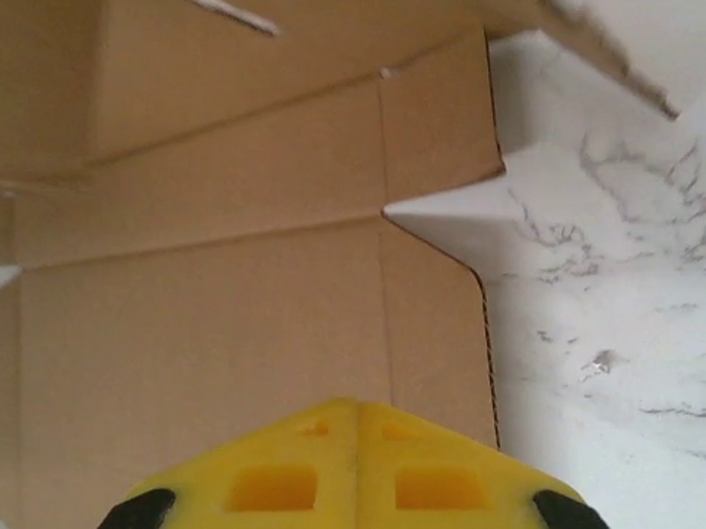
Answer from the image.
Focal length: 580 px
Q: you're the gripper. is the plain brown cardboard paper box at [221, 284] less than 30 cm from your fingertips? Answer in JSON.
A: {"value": true}
